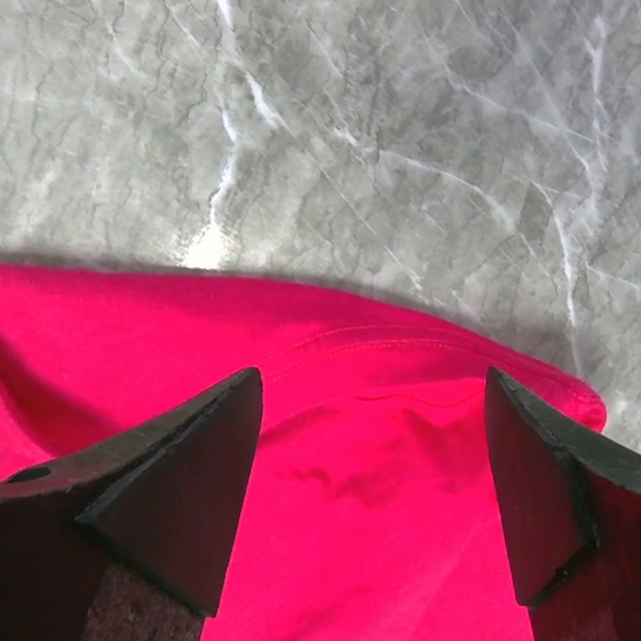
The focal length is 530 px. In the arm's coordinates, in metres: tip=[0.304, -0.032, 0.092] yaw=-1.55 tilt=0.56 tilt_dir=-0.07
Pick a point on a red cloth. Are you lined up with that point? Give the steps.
Red cloth: at (369, 537)
Going straight down, the gripper lands at: (368, 302)
Offset right in the image ≈ -0.001 m
Offset up in the image ≈ -0.112 m
Image right, in the arm's axes = (cos(yaw), sin(yaw)) = (cos(-1.55), sin(-1.55)) = (0.021, -1.000)
Image up, in the arm's axes = (-sin(yaw), cos(yaw)) = (1.000, 0.021)
Move = offset right × image right + offset up × image up = -0.001 × (0.021, -1.000) + (-0.112) × (1.000, 0.021) = (-0.112, -0.001) m
Target = tip + move = (0.304, -0.032) + (-0.112, -0.001) = (0.192, -0.033) m
Length of the move = √((-0.112)² + (-0.001)²) = 0.112 m
Lined up (within 0.02 m)? 0.112 ≥ 0.02, so no
